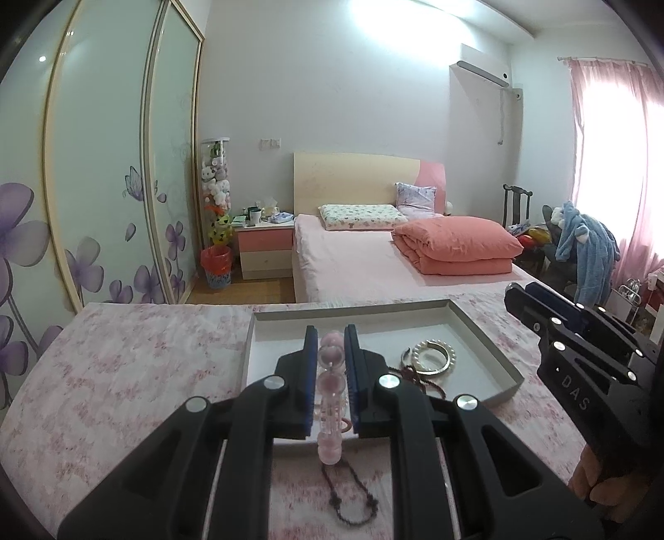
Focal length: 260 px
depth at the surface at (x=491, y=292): 495 millimeters.
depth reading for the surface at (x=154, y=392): 234 millimeters.
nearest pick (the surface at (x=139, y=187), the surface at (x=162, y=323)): The surface at (x=162, y=323).
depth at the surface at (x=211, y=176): 1777 millimeters.
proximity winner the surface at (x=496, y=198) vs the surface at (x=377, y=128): The surface at (x=377, y=128).
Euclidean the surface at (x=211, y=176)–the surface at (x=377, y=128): 1509 millimeters.
